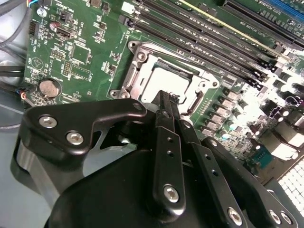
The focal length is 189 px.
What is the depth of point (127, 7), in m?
0.152
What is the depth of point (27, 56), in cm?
19.1
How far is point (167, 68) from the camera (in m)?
0.189
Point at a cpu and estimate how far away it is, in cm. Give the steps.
Position in the image: (164, 80)
Edge pixels: (147, 83), (185, 97)
Size in pixels = sqrt((185 - 147)^2 + (97 - 83)^2) = 40 px
True size: about 4.2 cm
Depth = focal length * true size / size in pixels = 189 * 4.2 / 40 = 19.8 cm
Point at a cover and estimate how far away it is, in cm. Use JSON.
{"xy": [137, 66], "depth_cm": 19.0}
